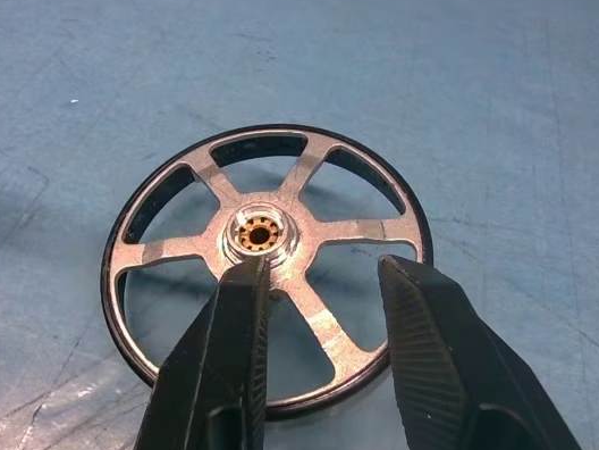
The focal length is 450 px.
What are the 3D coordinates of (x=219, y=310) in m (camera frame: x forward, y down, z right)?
(0.075, 0.014, -0.013)

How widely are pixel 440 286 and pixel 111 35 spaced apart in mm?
185

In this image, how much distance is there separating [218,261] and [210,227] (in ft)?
0.036

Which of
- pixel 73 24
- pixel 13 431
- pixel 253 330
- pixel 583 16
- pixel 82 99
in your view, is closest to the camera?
pixel 253 330

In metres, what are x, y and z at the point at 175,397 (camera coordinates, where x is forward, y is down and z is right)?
(0.060, 0.024, -0.017)

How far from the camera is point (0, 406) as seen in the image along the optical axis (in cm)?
10.8

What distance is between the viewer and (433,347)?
2.78 inches

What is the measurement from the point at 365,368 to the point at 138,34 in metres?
0.175

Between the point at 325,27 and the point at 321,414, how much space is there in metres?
0.185

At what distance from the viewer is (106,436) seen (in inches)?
4.30

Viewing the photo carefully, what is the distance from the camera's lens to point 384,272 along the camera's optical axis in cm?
9.6

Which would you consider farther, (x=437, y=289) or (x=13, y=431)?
(x=13, y=431)

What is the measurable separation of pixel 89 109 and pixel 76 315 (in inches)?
3.36

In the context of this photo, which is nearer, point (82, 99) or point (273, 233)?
point (273, 233)

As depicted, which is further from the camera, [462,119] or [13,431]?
[462,119]

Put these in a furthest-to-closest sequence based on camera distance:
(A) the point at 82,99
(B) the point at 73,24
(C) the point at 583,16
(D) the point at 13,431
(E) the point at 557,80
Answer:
1. (C) the point at 583,16
2. (E) the point at 557,80
3. (B) the point at 73,24
4. (A) the point at 82,99
5. (D) the point at 13,431

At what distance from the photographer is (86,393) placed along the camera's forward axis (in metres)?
0.113

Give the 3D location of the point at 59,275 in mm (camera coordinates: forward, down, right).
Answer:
(129, 15, -72)

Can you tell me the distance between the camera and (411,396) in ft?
0.259

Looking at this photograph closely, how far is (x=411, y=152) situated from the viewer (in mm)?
188

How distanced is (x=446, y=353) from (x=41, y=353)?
10.5 cm

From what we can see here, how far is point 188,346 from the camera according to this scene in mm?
69

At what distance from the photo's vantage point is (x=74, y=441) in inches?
4.23
